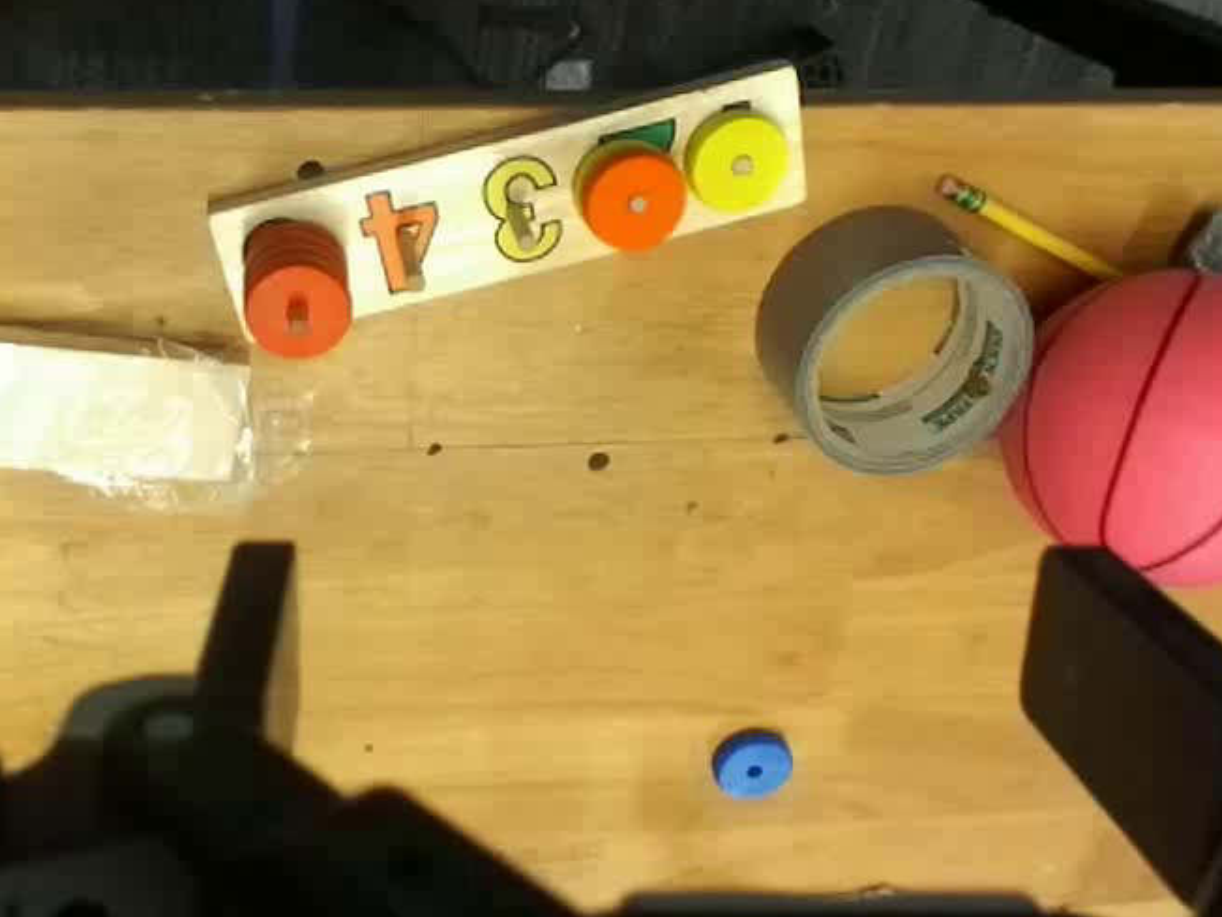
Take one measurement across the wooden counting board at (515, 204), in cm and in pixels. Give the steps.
Physical size: about 5.3 cm
Opposite edges: (499, 136), (532, 272)
Size in the image = sqrt((532 - 499)^2 + (272 - 136)^2) = 140 px
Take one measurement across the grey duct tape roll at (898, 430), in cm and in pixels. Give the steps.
Physical size: about 10.8 cm
Opposite edges: (786, 259), (993, 429)
Size in the image = sqrt((993 - 786)^2 + (429 - 259)^2) = 268 px
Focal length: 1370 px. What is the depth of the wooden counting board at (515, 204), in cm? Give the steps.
Depth = focal length * physical size / size in the image = 1370 * 5.3 / 140 = 51.9 cm
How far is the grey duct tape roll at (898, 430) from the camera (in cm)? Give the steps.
Depth = focal length * physical size / size in the image = 1370 * 10.8 / 268 = 55.2 cm
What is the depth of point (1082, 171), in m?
0.533
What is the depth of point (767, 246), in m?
0.534
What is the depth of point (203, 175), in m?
0.495
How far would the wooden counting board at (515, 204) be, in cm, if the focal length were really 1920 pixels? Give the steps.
Depth = focal length * physical size / size in the image = 1920 * 5.3 / 140 = 72.7 cm
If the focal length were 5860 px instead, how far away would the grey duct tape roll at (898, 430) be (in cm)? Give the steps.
Depth = focal length * physical size / size in the image = 5860 * 10.8 / 268 = 236.1 cm
